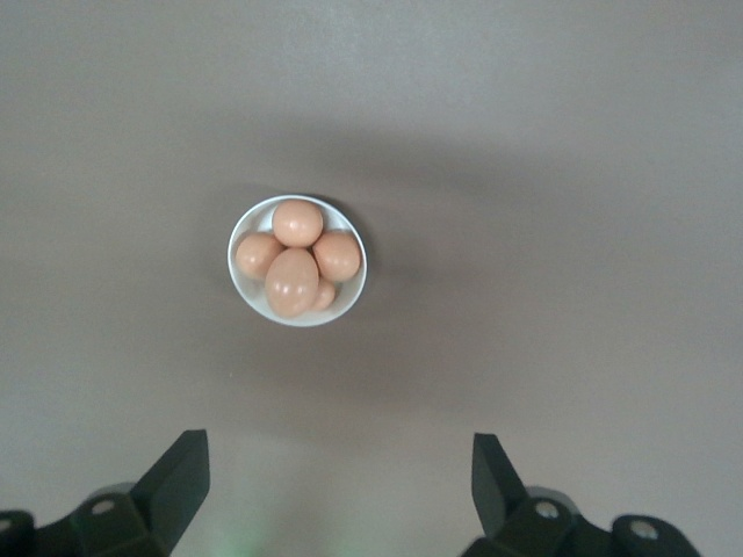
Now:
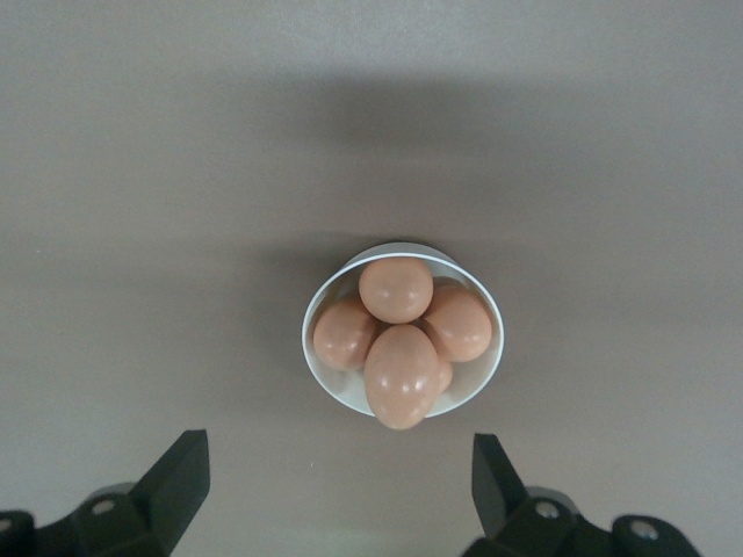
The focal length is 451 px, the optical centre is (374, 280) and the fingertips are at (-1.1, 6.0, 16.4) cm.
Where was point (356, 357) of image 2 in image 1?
[263, 268]
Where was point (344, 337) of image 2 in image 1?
[255, 253]
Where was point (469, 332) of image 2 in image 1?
[342, 258]
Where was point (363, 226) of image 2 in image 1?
[285, 184]
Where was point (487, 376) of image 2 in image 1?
[354, 296]
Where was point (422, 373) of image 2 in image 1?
[305, 282]
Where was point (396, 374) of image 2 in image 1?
[285, 280]
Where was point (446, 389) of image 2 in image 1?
[329, 305]
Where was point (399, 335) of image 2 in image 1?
[292, 254]
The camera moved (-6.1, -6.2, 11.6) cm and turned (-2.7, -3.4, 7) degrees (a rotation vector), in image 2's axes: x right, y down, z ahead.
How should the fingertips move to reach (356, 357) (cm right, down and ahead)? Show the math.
In image 1: (263, 268)
Lens distortion: small
Corrected for the turn = (263, 268) rotated by (2.7, 3.4, -7) degrees = (289, 259)
Shift in y = 259 - 357 = -98 px
Pixels from centre = 259 - 280 = -21 px
Depth = (focal length * move down - pixels from centre * move ahead) / shift = (451 * (-6.2) - (-21) * 11.6) / (-98) = (-2796.2 - (-243.6)) / (-98) = -2552.6 / (-98) = 26.0 cm
Right of the camera = (x - centre x) * depth / focal length = (356 - 374) * 26.0 / 451 = -1.0 cm
Down from the camera = (y - centre y) * depth / focal length = (357 - 280) * 26.0 / 451 = 4.4 cm
Offset = (right, down, depth) - fingertips = (-1.0, 4.4, 26.0) - (-1.1, 6.0, 16.4) = (0.1, -1.6, 9.6) cm
Between the fingers? no
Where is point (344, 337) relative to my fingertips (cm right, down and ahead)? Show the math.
In image 1: (255, 253)
Lens distortion: small
Corrected for the turn = (255, 253) rotated by (2.7, 3.4, -7) degrees = (279, 245)
Shift in y = 245 - 337 = -92 px
Pixels from centre = 245 - 280 = -35 px
Depth = (focal length * move down - pixels from centre * move ahead) / shift = (451 * (-6.2) - (-35) * 11.6) / (-92) = (-2796.2 - (-406)) / (-92) = -2390.2 / (-92) = 26.0 cm
Right of the camera = (x - centre x) * depth / focal length = (344 - 374) * 26.0 / 451 = -1.7 cm
Down from the camera = (y - centre y) * depth / focal length = (337 - 280) * 26.0 / 451 = 3.3 cm
Offset = (right, down, depth) - fingertips = (-1.7, 3.3, 26.0) - (-1.1, 6.0, 16.4) = (-0.6, -2.7, 9.6) cm
Between the fingers? no
